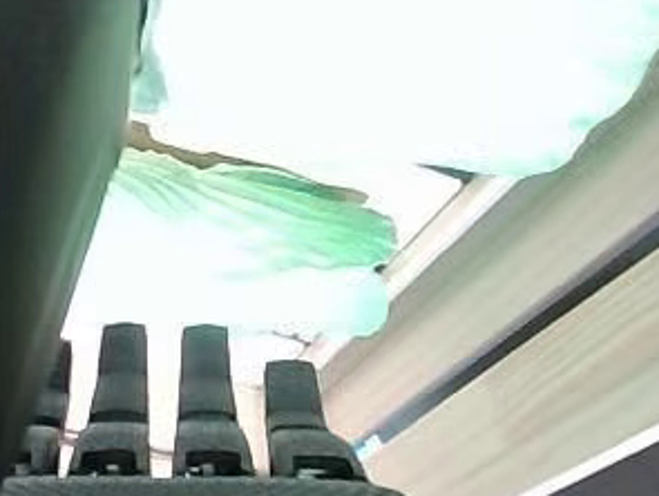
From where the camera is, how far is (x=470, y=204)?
0.353 meters

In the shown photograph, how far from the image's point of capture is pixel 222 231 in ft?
0.935

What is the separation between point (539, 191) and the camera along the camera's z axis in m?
0.331

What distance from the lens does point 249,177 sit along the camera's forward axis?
29.6 cm

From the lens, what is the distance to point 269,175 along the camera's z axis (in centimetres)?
29.9

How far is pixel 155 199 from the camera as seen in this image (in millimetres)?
274

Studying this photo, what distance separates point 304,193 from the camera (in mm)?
310

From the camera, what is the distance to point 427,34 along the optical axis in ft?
0.766

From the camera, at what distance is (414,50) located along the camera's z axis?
0.235m

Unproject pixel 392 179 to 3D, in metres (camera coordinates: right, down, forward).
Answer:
(0.026, -0.030, 0.329)
